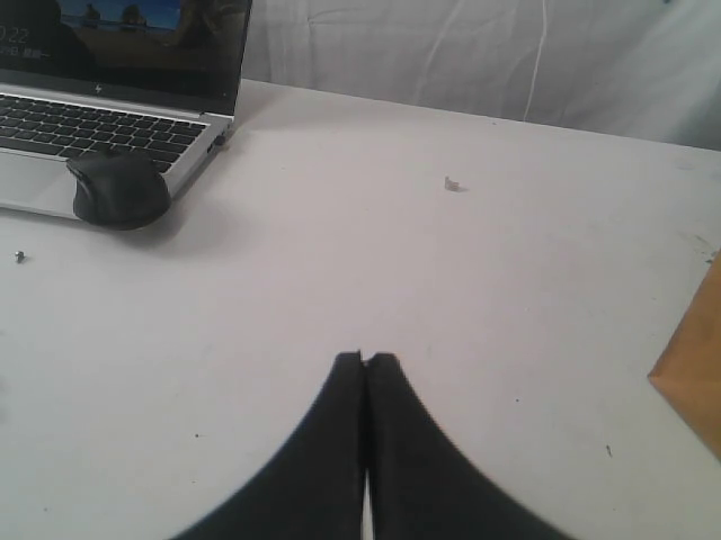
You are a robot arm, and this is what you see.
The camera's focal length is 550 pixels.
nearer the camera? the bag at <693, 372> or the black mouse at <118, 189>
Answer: Looks like the bag.
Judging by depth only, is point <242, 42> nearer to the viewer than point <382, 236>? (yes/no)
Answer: no
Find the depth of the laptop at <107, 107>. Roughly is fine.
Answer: About 56 centimeters from the camera.
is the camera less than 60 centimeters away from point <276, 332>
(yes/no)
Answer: yes
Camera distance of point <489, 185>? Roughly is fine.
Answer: It's 54 centimeters away.
